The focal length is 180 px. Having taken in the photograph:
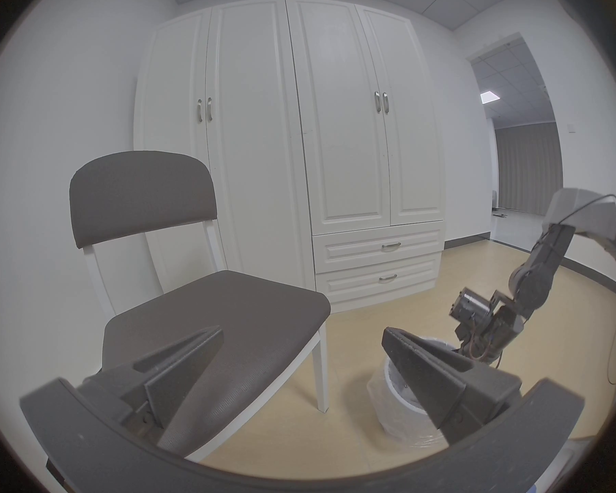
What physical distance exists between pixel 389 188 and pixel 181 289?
901 millimetres

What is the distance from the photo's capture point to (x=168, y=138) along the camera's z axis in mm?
559

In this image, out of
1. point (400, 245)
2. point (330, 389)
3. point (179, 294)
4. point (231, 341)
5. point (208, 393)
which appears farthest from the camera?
point (400, 245)

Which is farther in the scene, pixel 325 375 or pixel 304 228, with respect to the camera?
pixel 304 228

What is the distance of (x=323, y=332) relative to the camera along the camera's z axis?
0.347 metres

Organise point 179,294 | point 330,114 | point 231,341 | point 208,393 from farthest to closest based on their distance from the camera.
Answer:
1. point 330,114
2. point 179,294
3. point 231,341
4. point 208,393

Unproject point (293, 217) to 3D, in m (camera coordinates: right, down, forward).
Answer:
(-0.063, -0.123, 0.750)

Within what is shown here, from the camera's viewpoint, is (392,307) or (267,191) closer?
(267,191)

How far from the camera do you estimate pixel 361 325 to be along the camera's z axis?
32.15 inches

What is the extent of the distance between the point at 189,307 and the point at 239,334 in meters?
0.151

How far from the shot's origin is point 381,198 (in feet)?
2.587

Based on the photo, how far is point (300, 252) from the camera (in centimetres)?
79.7

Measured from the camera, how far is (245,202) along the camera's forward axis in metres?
0.700

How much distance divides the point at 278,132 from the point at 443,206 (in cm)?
95.2

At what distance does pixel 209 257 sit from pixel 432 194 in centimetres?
117.0

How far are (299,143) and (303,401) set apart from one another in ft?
3.148

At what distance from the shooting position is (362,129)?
2.254ft

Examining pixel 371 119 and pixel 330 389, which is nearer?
pixel 330 389

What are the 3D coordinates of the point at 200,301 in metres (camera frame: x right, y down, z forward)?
(-0.224, 0.117, 0.326)

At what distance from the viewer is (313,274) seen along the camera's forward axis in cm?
83.6

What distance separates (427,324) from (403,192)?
66.4 centimetres

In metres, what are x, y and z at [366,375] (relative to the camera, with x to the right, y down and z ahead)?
(0.218, 0.473, 0.550)

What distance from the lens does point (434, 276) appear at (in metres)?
0.972
